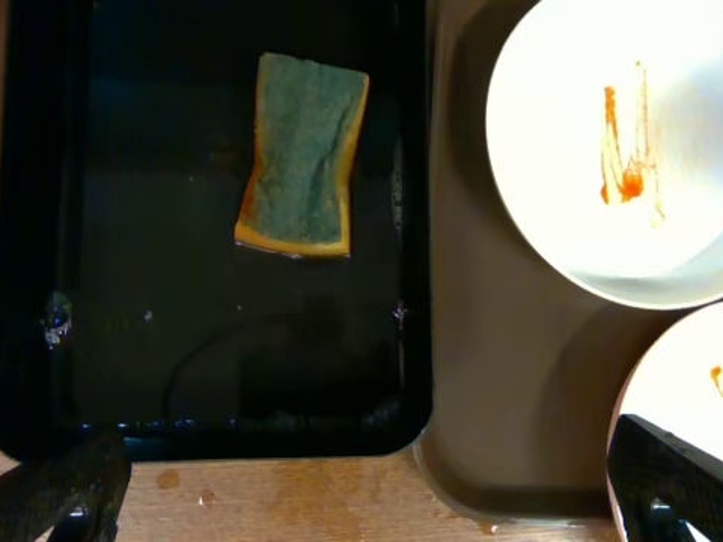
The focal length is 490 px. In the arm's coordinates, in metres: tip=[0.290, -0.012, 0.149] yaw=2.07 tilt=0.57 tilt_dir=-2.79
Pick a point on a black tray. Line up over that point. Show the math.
Black tray: pixel (113, 347)
Where the gripper would land: (339, 371)
Offset right in the picture ≈ -0.113 m
Offset up in the picture ≈ 0.012 m
Picture right, in the arm's axes = (cos(yaw), sin(yaw)) = (cos(2.07), sin(2.07)) = (-0.479, 0.878)
Picture up, in the arm's axes = (-sin(yaw), cos(yaw)) = (-0.878, -0.479)
Move = offset right × picture right + offset up × picture up = -0.113 × (-0.479, 0.878) + 0.012 × (-0.878, -0.479) = (0.044, -0.105) m
Target = tip + move = (0.290, -0.012) + (0.044, -0.105) = (0.334, -0.117) m
Distance to move = √(0.044² + (-0.105)²) = 0.114 m
Lined up before moving (within 0.02 m)? 0.114 ≥ 0.02, so no
